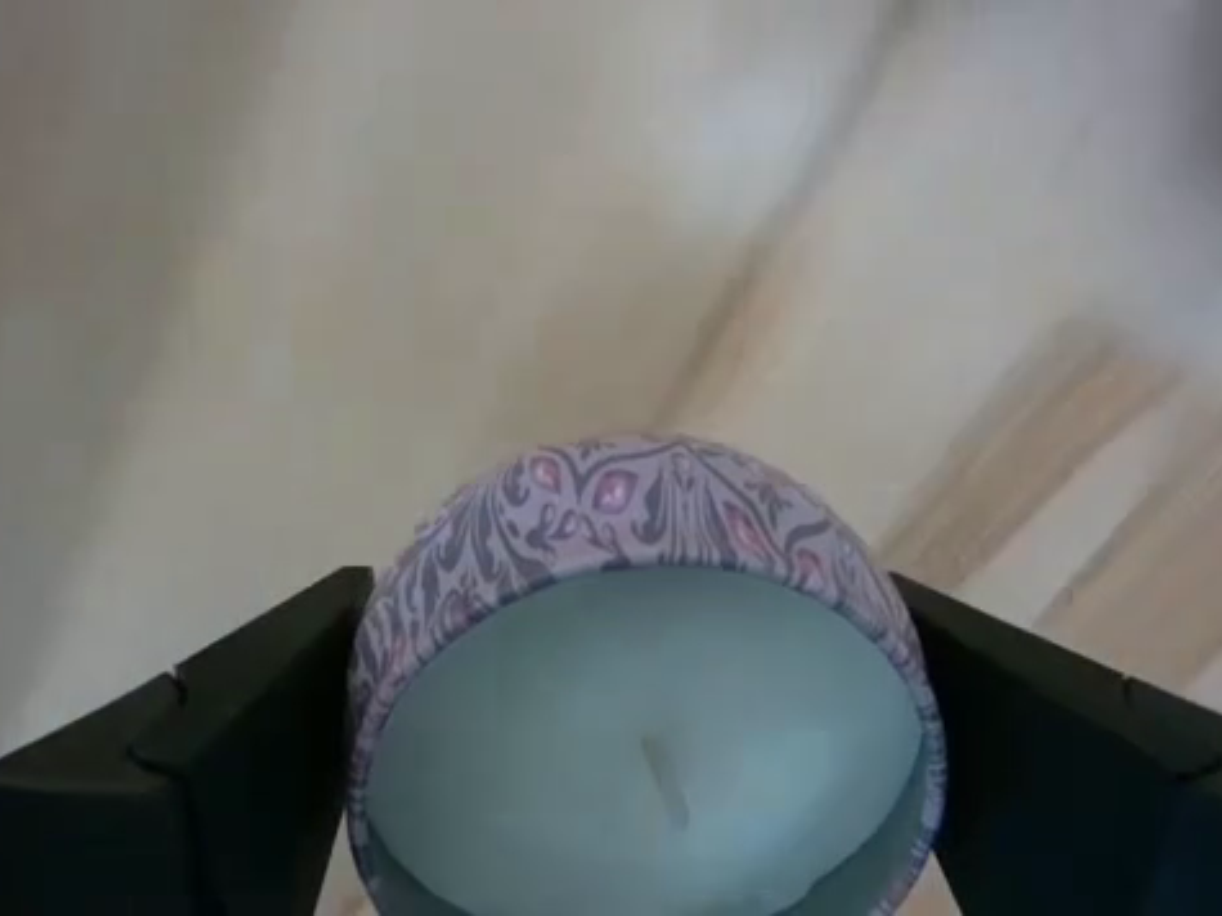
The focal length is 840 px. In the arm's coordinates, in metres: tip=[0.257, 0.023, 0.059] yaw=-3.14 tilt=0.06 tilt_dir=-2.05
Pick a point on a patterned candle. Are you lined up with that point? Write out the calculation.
Patterned candle: at (647, 685)
Spot straight below the gripper: (622, 604)
Error right in the image ≈ -0.001 m
Error up in the image ≈ 0.005 m, ignoring height (the point only appears below the landing spot because of the viewpoint)
Image right, in the arm's axes = (cos(yaw), sin(yaw)) = (cos(-3.14), sin(-3.14)) = (-1.000, -0.002)
Image up, in the arm's axes = (-sin(yaw), cos(yaw)) = (0.002, -1.000)
Move = error right × image right + error up × image up = -0.001 × (-1.000, -0.002) + 0.005 × (0.002, -1.000) = (0.001, -0.005) m
New position = tip + move = (0.257, 0.023) + (0.001, -0.005) = (0.258, 0.018) m
Length of the move = √(0.001² + (-0.005)²) = 0.005 m
Lined up (within 0.02 m)? 0.005 < 0.02, so yes
